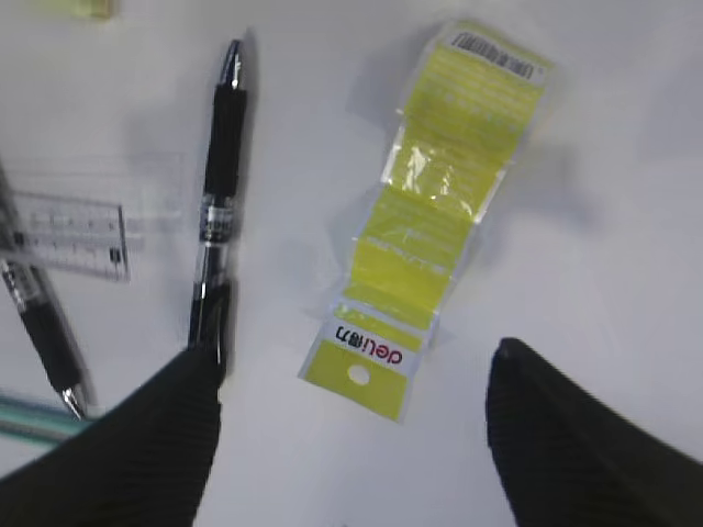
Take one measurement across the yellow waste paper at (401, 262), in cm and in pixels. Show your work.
True span ≈ 12.7 cm
Edge pixels: (343, 394), (501, 35)
Apparent span = sqrt((501 - 343)^2 + (394 - 35)^2) = 392 px
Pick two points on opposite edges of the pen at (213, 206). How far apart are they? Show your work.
True span ≈ 1.2 cm
Edge pixels: (201, 205), (234, 208)
Apparent span = sqrt((234 - 201)^2 + (208 - 205)^2) = 33 px
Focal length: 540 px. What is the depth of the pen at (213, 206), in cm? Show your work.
Depth = focal length * true span / apparent span = 540 * 1.2 / 33 = 19.6 cm
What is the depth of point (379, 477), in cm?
22.1
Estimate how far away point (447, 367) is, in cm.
20.3
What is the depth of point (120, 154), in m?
0.216
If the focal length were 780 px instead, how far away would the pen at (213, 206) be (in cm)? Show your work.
Depth = focal length * true span / apparent span = 780 * 1.2 / 33 = 28.4 cm
